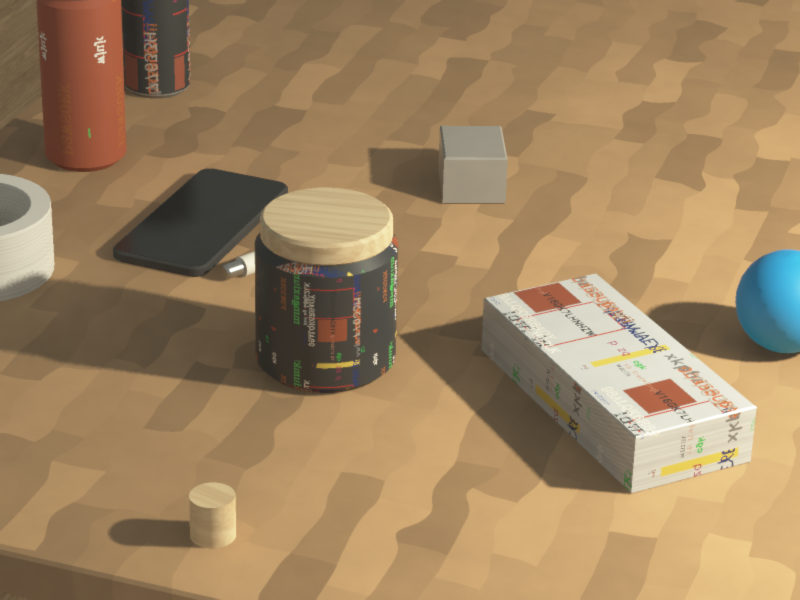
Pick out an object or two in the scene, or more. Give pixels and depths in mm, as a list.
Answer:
- box (618, 382): 1387 mm
- cylinder (212, 515): 1284 mm

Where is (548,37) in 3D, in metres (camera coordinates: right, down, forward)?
(0.127, -0.224, 1.974)

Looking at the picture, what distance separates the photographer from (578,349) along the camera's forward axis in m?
1.421

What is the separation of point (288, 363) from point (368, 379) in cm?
5.1

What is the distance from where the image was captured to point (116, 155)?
1.721 meters

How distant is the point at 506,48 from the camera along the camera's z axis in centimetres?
195.0

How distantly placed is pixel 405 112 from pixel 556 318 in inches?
16.39

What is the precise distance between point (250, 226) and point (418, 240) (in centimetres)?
11.9

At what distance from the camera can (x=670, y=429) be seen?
1343 mm

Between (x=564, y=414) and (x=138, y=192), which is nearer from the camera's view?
(x=564, y=414)

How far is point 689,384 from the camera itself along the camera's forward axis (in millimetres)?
1387

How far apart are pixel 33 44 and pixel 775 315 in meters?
2.637

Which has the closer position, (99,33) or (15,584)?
(15,584)

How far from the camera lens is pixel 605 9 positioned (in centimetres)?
203.4

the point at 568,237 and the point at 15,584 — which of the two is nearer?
the point at 15,584

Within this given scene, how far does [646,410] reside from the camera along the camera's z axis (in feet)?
4.460

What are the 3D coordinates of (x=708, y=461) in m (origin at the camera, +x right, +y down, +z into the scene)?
(0.182, 0.095, 1.368)

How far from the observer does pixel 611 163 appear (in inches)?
69.02
